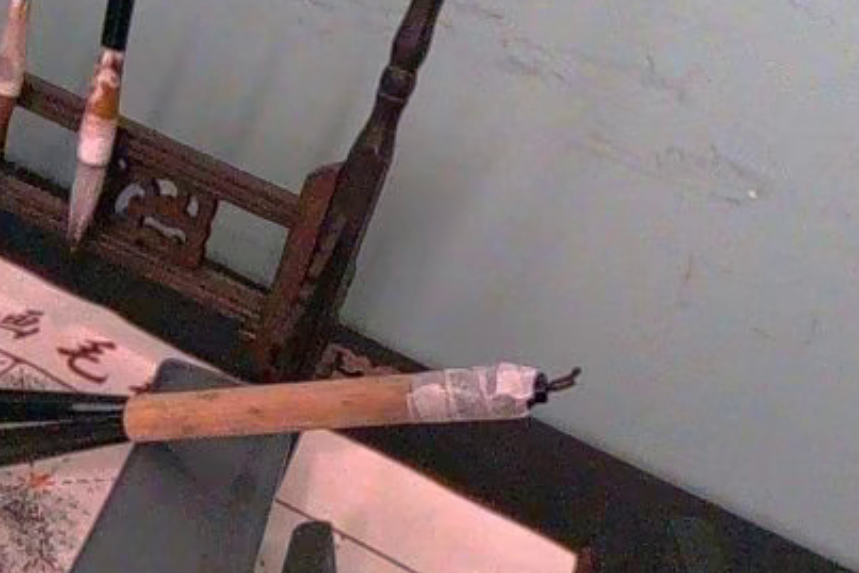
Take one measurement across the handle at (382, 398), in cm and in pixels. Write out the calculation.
True size ≈ 11.6 cm
Endpoints: (123, 415), (542, 389)
Apparent size = √((542 - 123)² + (415 - 389)²) = 420 px
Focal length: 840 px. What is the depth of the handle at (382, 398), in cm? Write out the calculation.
Distance = focal length · true size / apparent size = 840 · 11.6 / 420 = 23.2 cm
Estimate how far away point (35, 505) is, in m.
0.283
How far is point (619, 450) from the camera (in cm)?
44.7
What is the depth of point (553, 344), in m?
0.438
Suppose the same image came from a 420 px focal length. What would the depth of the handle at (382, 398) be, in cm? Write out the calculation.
Distance = focal length · true size / apparent size = 420 · 11.6 / 420 = 11.6 cm
